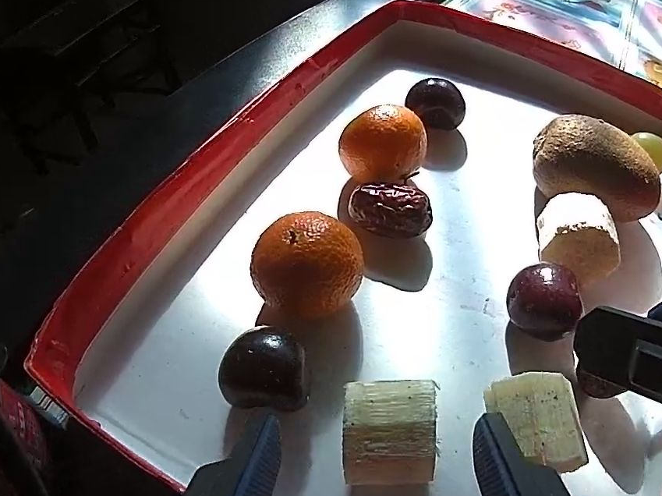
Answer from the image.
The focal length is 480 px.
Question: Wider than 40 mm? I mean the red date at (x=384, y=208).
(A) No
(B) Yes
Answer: A

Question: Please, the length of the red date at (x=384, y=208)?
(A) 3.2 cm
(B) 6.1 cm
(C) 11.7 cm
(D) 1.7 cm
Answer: A

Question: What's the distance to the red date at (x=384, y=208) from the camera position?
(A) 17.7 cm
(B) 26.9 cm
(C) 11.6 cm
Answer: A

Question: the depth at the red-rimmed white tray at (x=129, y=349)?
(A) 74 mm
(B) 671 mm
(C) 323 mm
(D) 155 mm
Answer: D

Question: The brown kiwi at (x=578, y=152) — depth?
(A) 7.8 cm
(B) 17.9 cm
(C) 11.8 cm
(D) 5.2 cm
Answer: B

